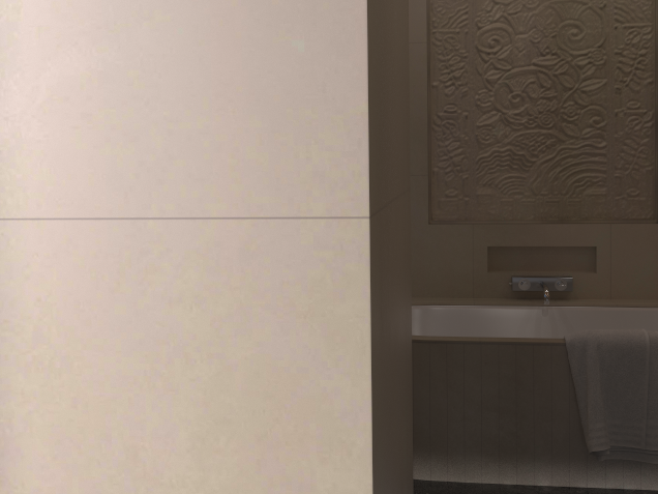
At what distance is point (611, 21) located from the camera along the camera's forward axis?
431 cm

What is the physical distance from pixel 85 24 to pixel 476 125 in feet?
12.2

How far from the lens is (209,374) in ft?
2.85

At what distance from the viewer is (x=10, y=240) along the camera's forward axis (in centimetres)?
88

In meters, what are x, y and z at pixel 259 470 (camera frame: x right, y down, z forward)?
(-0.07, 0.21, 0.87)

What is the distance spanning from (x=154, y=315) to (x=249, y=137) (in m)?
0.19

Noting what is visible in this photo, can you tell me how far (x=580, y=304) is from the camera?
168 inches

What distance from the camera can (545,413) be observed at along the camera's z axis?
3.44 metres

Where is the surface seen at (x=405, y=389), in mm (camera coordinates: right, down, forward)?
(116, 217, 1417)

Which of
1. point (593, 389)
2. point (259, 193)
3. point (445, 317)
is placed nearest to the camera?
point (259, 193)

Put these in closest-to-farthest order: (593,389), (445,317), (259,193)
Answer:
1. (259,193)
2. (593,389)
3. (445,317)

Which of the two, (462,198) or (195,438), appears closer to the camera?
(195,438)

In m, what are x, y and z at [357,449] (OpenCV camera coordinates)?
(0.03, 0.19, 0.86)

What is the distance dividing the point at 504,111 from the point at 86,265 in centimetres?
376

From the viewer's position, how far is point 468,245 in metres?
4.47

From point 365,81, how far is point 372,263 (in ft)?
0.56

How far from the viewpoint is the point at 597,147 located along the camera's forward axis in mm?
4368

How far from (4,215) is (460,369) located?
2753 mm

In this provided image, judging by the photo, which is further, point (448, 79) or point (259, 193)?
point (448, 79)

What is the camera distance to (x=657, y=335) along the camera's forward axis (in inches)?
133

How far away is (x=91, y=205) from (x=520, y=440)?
286 centimetres

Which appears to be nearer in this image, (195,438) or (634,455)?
(195,438)

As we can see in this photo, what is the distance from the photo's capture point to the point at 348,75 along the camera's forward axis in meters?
0.82
